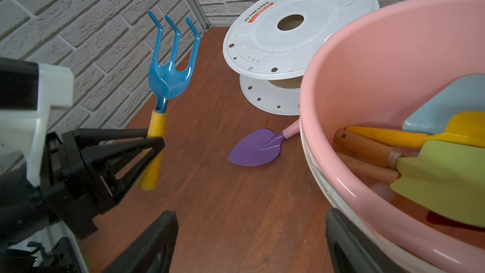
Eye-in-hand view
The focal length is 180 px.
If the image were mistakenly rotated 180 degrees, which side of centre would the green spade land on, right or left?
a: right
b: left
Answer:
b
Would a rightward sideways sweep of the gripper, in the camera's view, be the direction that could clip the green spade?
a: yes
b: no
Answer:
a
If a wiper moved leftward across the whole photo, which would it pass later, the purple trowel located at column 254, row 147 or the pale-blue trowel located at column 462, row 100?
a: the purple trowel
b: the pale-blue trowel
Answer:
a
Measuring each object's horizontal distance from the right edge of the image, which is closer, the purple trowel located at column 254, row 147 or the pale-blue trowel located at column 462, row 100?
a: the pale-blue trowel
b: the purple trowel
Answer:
a
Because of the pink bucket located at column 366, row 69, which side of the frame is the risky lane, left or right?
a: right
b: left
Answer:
a
